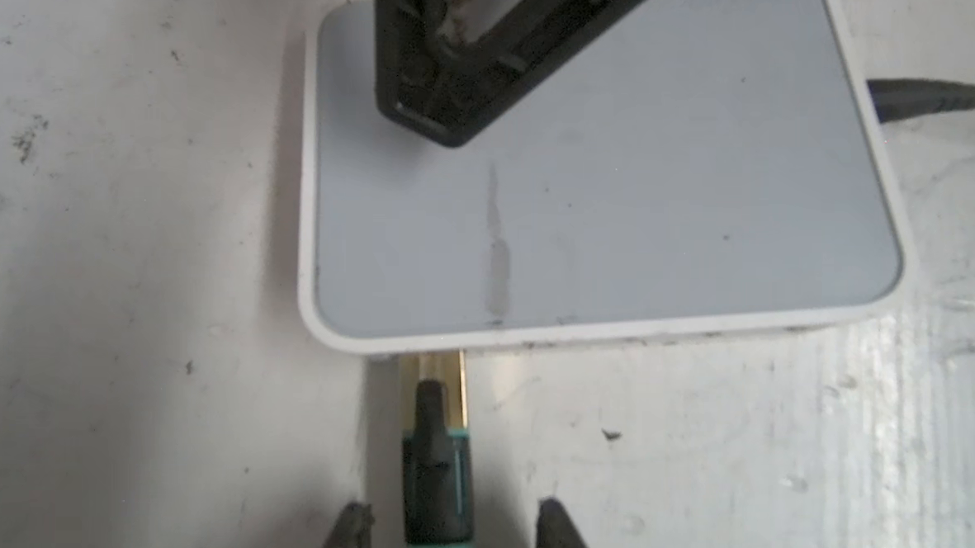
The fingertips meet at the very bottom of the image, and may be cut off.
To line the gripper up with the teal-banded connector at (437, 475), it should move 0.1 cm to the left and 1.2 cm up.
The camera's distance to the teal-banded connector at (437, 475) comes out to 8.9 cm.
